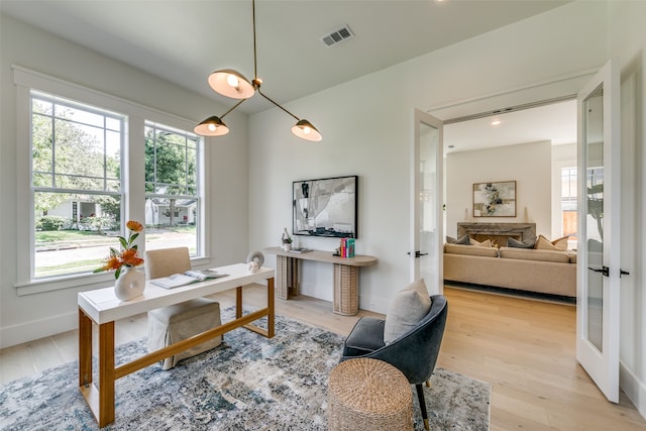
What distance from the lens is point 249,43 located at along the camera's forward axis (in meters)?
2.91

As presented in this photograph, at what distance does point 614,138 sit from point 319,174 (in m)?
3.11

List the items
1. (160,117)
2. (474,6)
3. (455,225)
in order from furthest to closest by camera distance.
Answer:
(455,225)
(160,117)
(474,6)

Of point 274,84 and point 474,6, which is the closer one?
point 474,6

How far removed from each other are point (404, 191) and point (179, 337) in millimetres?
2873

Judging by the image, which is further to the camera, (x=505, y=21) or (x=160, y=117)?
(x=160, y=117)

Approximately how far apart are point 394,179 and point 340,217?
0.96m

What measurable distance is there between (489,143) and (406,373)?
6.92 meters

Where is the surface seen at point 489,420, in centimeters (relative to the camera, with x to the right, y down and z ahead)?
(109, 134, 167)

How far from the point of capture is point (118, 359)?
232cm

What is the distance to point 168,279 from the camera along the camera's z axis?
7.57 feet

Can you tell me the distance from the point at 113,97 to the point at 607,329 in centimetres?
542

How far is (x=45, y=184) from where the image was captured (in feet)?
9.29

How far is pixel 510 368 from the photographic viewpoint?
222 cm

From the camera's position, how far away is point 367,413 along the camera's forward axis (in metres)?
1.14

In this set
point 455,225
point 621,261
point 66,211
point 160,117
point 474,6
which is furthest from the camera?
point 455,225

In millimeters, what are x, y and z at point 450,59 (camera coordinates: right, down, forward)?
(1480, -1814, 2955)

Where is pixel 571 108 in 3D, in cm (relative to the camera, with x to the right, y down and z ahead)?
(433, -186, 444)

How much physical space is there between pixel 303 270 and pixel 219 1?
3543 mm

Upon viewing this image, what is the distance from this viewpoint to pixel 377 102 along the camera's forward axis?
3502mm

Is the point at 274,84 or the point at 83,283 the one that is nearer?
the point at 83,283

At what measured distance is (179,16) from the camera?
2.52m

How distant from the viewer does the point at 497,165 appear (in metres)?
6.92
